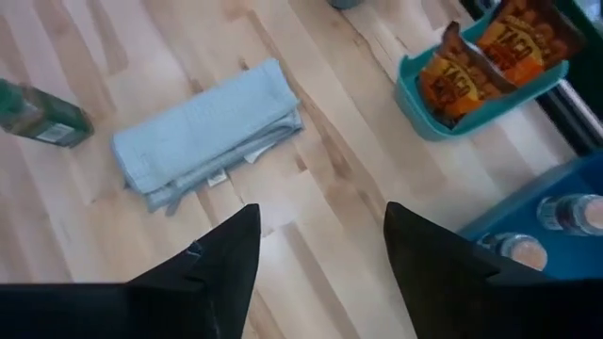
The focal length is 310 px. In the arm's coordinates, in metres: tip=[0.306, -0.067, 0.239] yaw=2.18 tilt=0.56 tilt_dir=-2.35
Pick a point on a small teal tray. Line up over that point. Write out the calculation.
Small teal tray: pixel (431, 131)
Where the gripper would land: (334, 224)
Gap right in the picture ≈ 0.101 m
Gap up in the picture ≈ 0.092 m
Picture right, in the arm's axes = (cos(yaw), sin(yaw)) = (cos(2.18), sin(2.18)) = (-0.572, 0.820)
Picture up, in the arm's axes = (-sin(yaw), cos(yaw)) = (-0.820, -0.572)
Move = gap right × picture right + gap up × picture up = 0.101 × (-0.572, 0.820) + 0.092 × (-0.820, -0.572) = (-0.133, 0.030) m
Target = tip + move = (0.306, -0.067) + (-0.133, 0.030) = (0.173, -0.037) m
Length of the move = √((-0.133)² + 0.030²) = 0.136 m
Already lined up (within 0.02 m)? 0.136 ≥ 0.02, so no
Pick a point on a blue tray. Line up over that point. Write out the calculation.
Blue tray: pixel (575, 250)
Where the gripper would land: (334, 224)
Gap right in the picture ≈ 0.257 m
Gap up in the picture ≈ -0.029 m
Picture right, in the arm's axes = (cos(yaw), sin(yaw)) = (cos(2.18), sin(2.18)) = (-0.572, 0.820)
Picture up, in the arm's axes = (-sin(yaw), cos(yaw)) = (-0.820, -0.572)
Move = gap right × picture right + gap up × picture up = 0.257 × (-0.572, 0.820) + (-0.029) × (-0.820, -0.572) = (-0.123, 0.227) m
Target = tip + move = (0.306, -0.067) + (-0.123, 0.227) = (0.183, 0.160) m
Length of the move = √((-0.123)² + 0.227²) = 0.258 m
Already lined up (within 0.02 m)? 0.258 ≥ 0.02, so no
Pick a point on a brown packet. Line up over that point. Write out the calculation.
Brown packet: pixel (462, 80)
Where the gripper would land: (334, 224)
Gap right in the picture ≈ 0.121 m
Gap up in the picture ≈ 0.129 m
Picture right, in the arm's axes = (cos(yaw), sin(yaw)) = (cos(2.18), sin(2.18)) = (-0.572, 0.820)
Picture up, in the arm's axes = (-sin(yaw), cos(yaw)) = (-0.820, -0.572)
Move = gap right × picture right + gap up × picture up = 0.121 × (-0.572, 0.820) + 0.129 × (-0.820, -0.572) = (-0.175, 0.025) m
Target = tip + move = (0.306, -0.067) + (-0.175, 0.025) = (0.131, -0.042) m
Length of the move = √((-0.175)² + 0.025²) = 0.177 m
Already lined up (within 0.02 m)? 0.177 ≥ 0.02, so no
